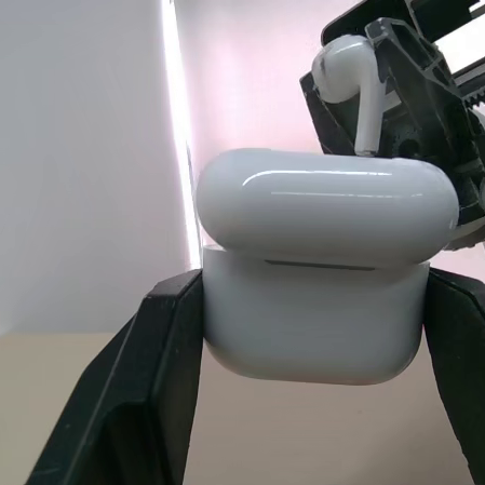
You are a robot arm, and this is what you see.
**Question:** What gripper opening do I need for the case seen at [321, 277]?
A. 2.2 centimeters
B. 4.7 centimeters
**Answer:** B.

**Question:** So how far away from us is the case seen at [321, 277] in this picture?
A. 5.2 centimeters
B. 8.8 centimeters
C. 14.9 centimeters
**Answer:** B.

